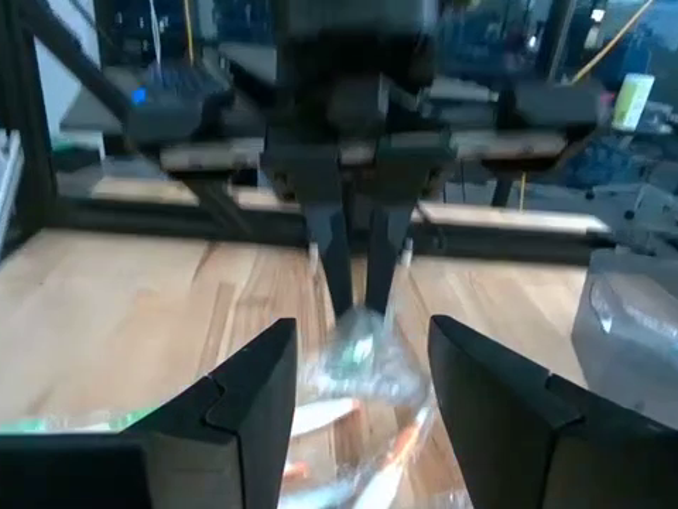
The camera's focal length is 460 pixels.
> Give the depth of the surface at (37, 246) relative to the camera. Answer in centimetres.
Approx. 47.1cm
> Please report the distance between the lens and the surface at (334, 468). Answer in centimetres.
Approx. 27.6cm
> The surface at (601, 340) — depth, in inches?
Approx. 14.2in
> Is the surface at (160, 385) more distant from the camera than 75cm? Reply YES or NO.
NO
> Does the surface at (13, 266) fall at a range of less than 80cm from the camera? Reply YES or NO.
YES
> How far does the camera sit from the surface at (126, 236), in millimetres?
Approx. 512mm
